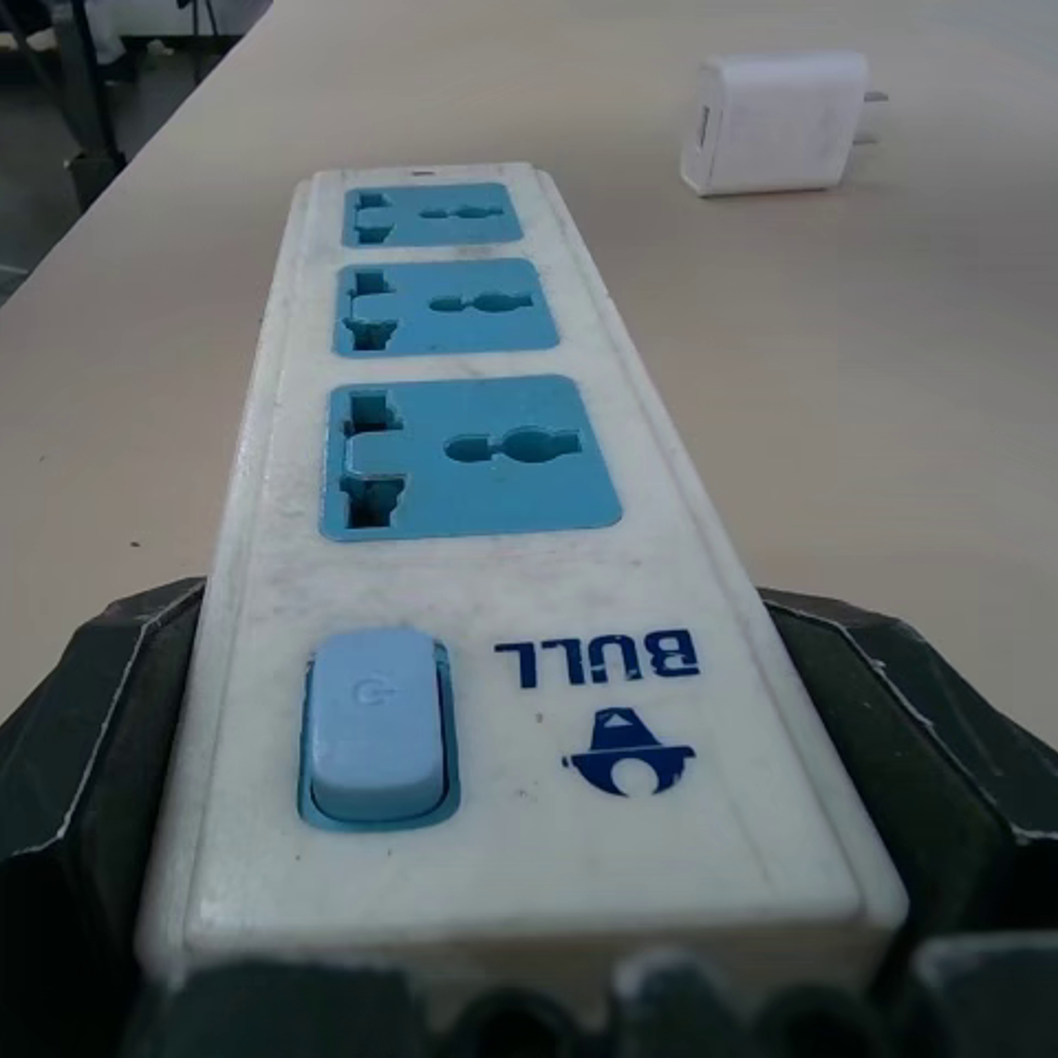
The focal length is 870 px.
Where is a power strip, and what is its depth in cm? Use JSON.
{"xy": [481, 607], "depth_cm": 8.2}
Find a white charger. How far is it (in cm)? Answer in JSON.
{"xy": [774, 122], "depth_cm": 24.4}
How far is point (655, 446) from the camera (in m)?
0.103
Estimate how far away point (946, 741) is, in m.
0.062
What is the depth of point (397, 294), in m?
0.137
